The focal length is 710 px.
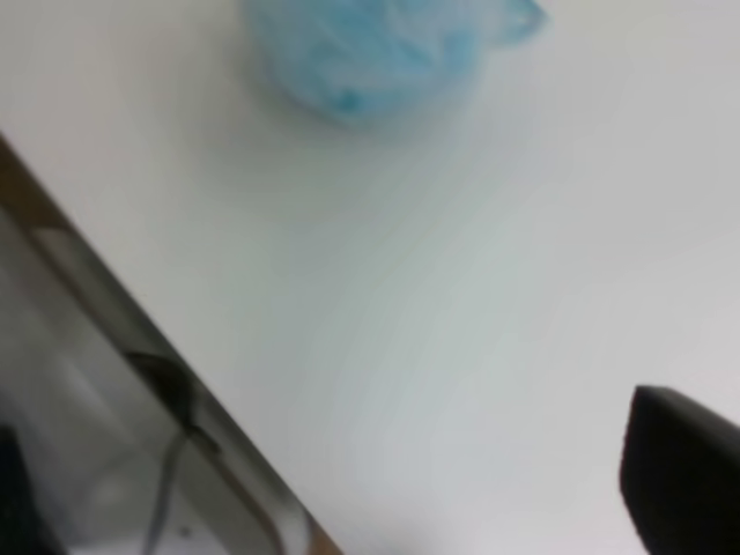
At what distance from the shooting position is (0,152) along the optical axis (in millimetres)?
418

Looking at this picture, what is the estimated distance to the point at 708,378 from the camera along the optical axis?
37.5cm

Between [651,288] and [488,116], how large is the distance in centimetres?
12.9

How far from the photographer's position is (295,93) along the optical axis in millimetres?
397

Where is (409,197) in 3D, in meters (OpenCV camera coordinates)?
(0.018, -0.053, 0.395)

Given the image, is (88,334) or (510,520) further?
(88,334)

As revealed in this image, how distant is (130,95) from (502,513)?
0.312 m

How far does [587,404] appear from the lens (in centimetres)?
37.6

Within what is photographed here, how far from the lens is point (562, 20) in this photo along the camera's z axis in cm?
40.2

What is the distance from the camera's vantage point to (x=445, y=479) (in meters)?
0.376

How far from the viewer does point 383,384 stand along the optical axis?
0.384 meters

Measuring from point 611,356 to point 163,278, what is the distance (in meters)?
0.248

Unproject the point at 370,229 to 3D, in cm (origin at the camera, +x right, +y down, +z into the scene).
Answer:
(-0.3, -3.5, 39.4)

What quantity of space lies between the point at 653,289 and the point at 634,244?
1.03 inches

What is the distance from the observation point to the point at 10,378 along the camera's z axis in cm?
52.3

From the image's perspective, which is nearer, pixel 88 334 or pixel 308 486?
pixel 308 486

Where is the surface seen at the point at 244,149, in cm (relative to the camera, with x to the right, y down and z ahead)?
(-7.5, -8.1, 40.5)

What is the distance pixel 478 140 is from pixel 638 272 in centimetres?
11.3

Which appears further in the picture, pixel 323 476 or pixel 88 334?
pixel 88 334

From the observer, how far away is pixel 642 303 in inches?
15.00

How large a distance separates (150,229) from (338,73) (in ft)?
0.448
